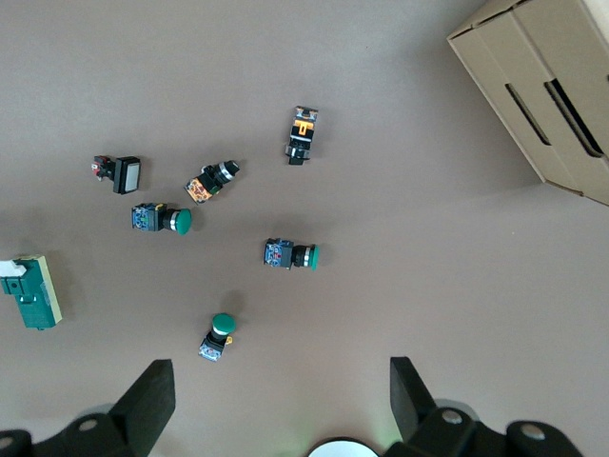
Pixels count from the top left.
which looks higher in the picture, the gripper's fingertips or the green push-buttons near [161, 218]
The green push-buttons near [161, 218].
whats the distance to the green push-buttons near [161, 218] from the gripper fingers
0.428 m.
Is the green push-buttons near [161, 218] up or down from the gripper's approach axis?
Up.
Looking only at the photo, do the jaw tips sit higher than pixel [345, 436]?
Yes.
